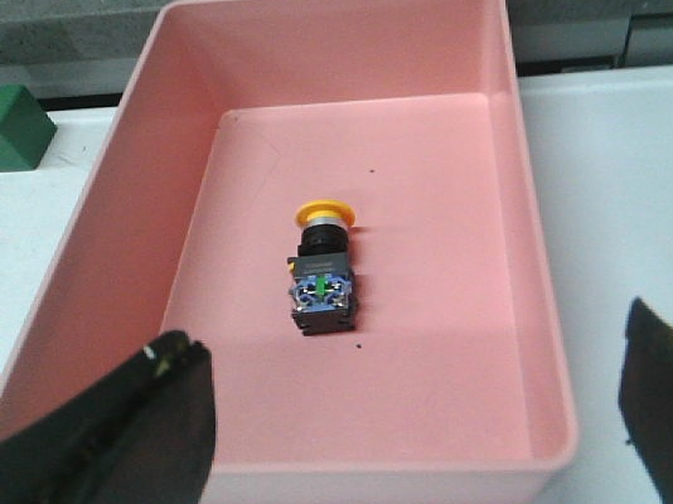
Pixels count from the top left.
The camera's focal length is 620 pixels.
> how much further does the gripper need to advance to be level with the pink bin @ (368,96)
I need it in inches. Answer in JSON.
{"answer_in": 15.4}
> Looking at the gripper, is the pink bin @ (368,96) off to its left or its right? Answer in JSON.
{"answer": "left"}
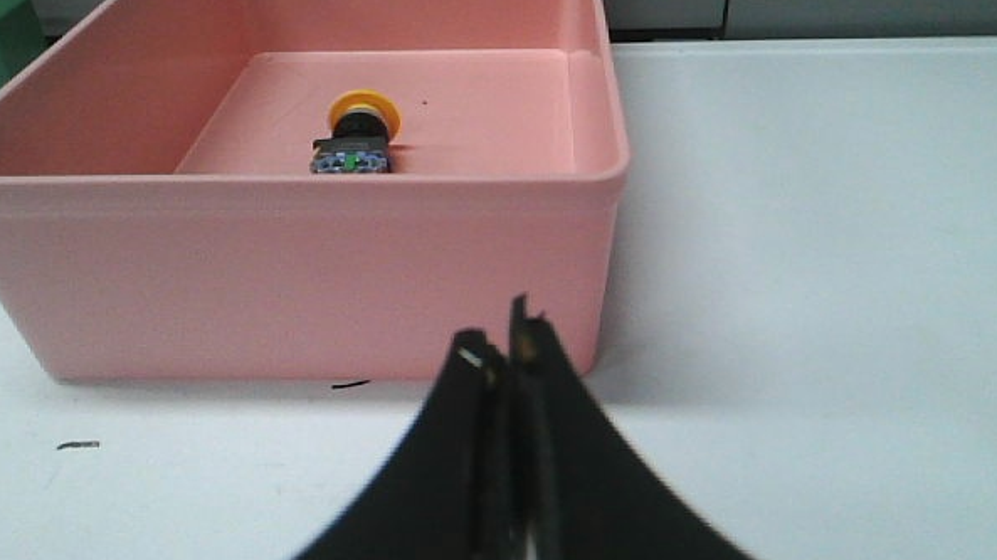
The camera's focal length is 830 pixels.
> how much further does the gripper need to advance to be level with the pink bin @ (150,226)
I need it in inches. Answer in JSON.
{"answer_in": 6.0}
> Looking at the gripper, is the pink bin @ (150,226) off to its left or its right? Answer in JSON.
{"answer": "left"}
